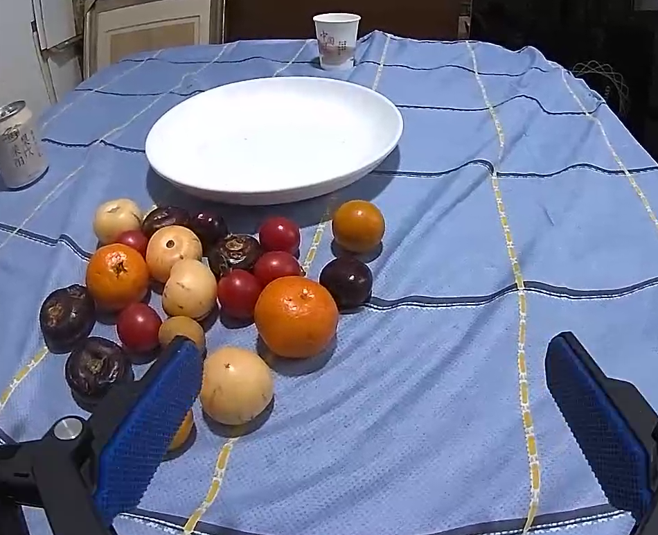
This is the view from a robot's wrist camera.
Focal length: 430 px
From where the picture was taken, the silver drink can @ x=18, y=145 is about 373 millimeters away.
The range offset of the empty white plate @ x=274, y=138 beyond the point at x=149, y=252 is 150 millimeters.
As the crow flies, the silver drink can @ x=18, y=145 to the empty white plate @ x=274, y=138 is 303 millimeters.
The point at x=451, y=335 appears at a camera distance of 251 millimeters.
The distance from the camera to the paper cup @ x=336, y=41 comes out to 576 millimeters.
